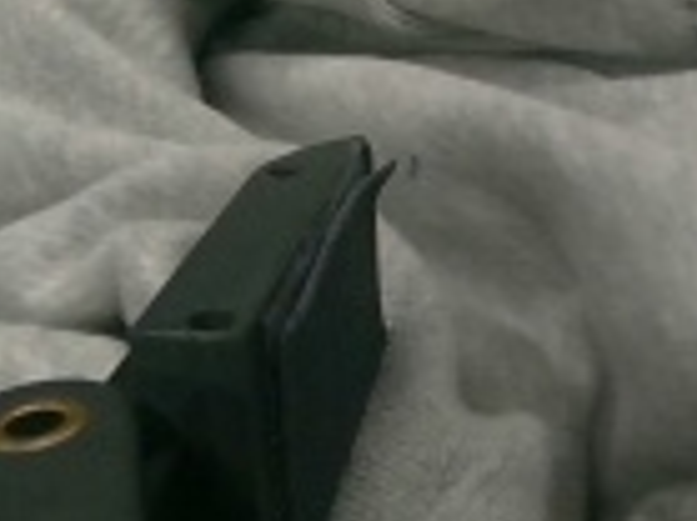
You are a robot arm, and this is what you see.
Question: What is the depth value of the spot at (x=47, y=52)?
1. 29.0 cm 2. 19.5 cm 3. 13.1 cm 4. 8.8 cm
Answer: 2. 19.5 cm

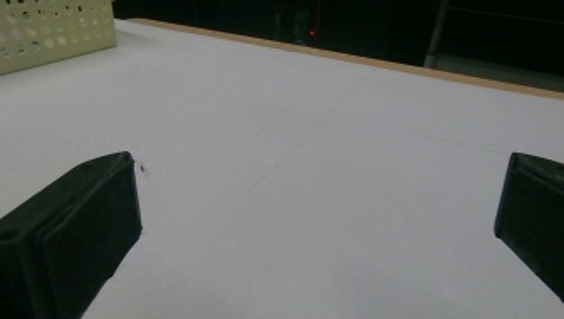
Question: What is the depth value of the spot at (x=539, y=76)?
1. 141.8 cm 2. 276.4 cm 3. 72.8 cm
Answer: 1. 141.8 cm

